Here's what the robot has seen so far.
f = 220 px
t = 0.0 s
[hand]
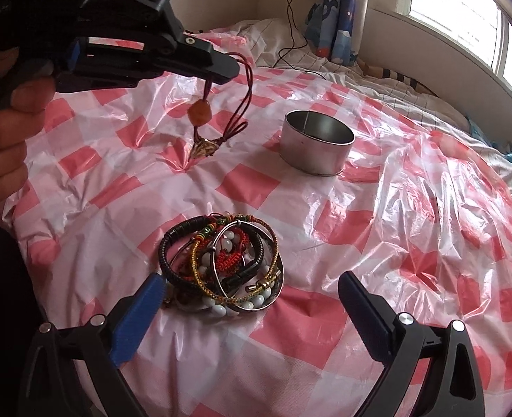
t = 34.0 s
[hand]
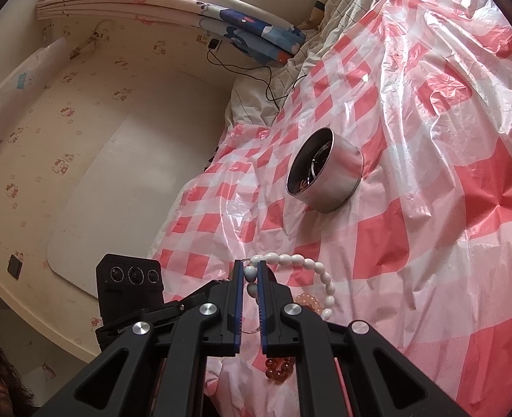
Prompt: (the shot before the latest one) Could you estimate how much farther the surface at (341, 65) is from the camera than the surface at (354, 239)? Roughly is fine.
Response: With the surface at (354, 239) set to zero depth, the surface at (341, 65) sits at 55 cm.

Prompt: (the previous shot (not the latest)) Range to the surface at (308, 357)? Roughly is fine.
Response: The surface at (308, 357) has a depth from the camera of 11 cm.

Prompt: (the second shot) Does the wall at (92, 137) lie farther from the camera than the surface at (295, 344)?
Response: Yes.

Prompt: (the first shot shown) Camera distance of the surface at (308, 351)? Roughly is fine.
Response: The depth of the surface at (308, 351) is 11 cm.

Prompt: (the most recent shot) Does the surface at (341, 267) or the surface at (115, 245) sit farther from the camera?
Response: From the camera's viewpoint, the farther of the surface at (341, 267) and the surface at (115, 245) is the surface at (115, 245).

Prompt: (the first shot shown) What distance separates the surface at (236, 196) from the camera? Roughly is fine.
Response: The range from the camera to the surface at (236, 196) is 23 cm.

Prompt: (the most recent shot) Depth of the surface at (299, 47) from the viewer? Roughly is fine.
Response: The camera depth at the surface at (299, 47) is 70 cm.

